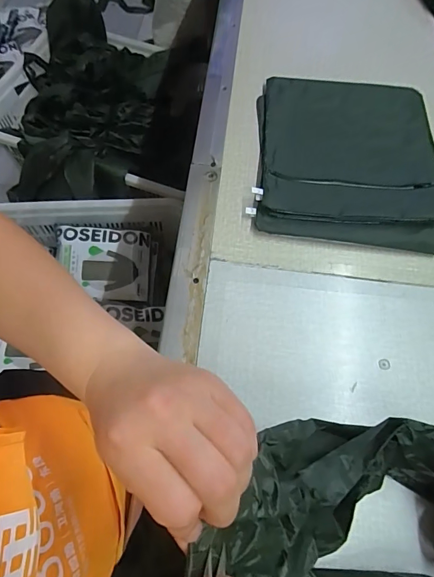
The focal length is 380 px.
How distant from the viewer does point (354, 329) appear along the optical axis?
49.5 cm

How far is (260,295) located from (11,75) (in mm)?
1337

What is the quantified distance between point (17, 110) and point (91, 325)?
1342 millimetres

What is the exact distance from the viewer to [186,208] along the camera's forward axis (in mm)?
565

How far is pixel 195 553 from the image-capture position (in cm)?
18.2

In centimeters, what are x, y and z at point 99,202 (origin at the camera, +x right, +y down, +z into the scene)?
(-32.6, -23.8, 105.2)

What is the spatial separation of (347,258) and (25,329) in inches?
17.12

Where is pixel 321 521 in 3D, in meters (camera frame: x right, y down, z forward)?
(0.084, 0.187, 0.300)

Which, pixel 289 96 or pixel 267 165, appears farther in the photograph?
pixel 289 96

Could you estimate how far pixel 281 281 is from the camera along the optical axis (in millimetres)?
522

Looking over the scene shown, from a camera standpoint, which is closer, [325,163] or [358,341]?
[358,341]

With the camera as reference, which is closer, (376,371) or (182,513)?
(182,513)

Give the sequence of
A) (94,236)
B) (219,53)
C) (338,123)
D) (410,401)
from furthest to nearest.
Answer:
(94,236) → (219,53) → (338,123) → (410,401)

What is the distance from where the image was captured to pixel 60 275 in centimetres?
26.9

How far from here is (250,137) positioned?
2.056 feet

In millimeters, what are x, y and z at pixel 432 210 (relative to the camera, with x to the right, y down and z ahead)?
(315, -114, 556)

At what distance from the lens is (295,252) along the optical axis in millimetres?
542

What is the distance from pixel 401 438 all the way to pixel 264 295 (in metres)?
0.230

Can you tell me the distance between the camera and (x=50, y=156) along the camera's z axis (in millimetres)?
1052

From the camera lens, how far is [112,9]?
2.024 metres

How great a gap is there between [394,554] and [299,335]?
251mm

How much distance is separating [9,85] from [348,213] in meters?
1.324

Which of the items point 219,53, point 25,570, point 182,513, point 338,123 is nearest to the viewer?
point 182,513
